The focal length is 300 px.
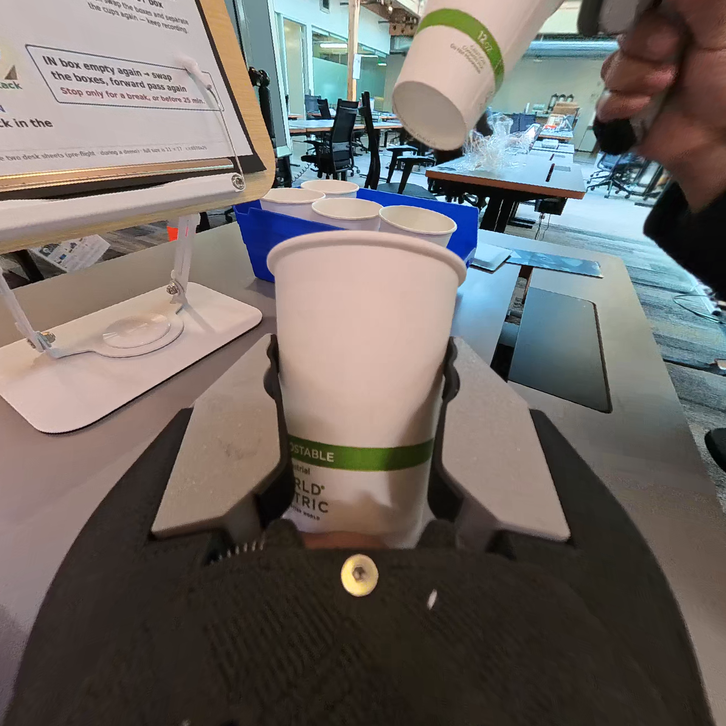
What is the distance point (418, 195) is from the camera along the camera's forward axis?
2.193 metres

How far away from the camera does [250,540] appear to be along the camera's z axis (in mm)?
68

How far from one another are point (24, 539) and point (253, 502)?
0.225 metres

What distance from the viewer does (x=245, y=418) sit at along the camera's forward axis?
3.37 inches

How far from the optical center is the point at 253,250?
1.398 ft

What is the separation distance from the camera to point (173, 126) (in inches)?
9.55

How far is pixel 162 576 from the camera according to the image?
0.053 m

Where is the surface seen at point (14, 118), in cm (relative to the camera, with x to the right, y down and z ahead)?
(-20.2, -14.2, 17.6)

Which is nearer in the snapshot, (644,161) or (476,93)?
(476,93)

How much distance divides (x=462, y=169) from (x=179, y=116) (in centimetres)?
175.2

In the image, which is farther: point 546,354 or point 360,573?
point 546,354

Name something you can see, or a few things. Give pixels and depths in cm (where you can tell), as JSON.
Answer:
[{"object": "green band", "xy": [371, 457]}, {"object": "blue bin", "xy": [267, 243]}, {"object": "grey table", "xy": [628, 471], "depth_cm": 24.1}, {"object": "dark inset panel", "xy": [557, 349], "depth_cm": 36.3}, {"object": "instruction sheet", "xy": [110, 86], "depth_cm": 21.0}, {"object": "white stand", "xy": [118, 345], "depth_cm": 30.6}]

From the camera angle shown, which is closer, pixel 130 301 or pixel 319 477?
pixel 319 477

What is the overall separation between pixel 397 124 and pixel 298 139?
1455mm

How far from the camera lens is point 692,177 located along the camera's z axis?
0.764 ft

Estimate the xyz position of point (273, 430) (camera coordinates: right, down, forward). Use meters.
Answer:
(-0.024, 0.018, 0.082)

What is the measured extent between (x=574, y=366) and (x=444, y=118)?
0.282 m

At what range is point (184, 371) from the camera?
0.298 metres
